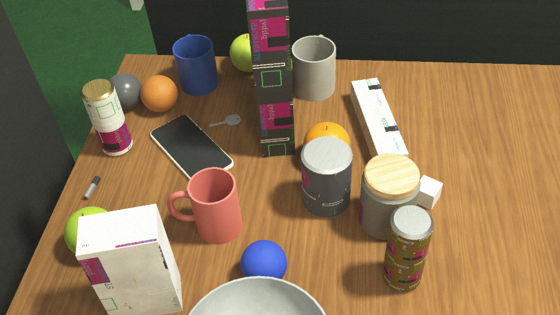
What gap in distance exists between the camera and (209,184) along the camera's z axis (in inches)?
33.99

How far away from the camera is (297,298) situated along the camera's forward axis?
75.0 centimetres

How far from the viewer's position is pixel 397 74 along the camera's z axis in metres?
1.109

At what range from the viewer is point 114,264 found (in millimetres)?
689

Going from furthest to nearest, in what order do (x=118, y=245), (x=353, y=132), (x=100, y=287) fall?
(x=353, y=132) > (x=100, y=287) > (x=118, y=245)

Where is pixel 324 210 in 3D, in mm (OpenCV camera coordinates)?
(67, 80, 872)

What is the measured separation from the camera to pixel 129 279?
0.718 metres

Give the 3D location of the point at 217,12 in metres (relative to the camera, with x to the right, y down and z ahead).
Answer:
(-0.142, -0.330, 1.321)

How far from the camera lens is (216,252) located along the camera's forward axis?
858 millimetres

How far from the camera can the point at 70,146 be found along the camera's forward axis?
2003 mm

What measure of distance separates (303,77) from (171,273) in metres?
0.447

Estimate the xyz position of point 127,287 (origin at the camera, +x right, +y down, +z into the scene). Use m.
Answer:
(-0.191, 0.162, 0.729)

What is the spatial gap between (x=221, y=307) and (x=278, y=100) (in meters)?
0.319

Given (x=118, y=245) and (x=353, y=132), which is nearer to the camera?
(x=118, y=245)

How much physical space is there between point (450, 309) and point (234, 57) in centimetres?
59.5

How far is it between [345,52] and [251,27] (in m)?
0.614

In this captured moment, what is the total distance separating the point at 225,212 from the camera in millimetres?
818

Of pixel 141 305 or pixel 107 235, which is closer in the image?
pixel 107 235

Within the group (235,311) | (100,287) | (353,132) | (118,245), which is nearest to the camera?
(118,245)

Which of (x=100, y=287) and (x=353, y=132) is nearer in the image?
(x=100, y=287)

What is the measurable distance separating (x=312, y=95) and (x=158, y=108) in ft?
0.909

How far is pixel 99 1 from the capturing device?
261.7 centimetres

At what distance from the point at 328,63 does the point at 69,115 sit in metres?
1.385
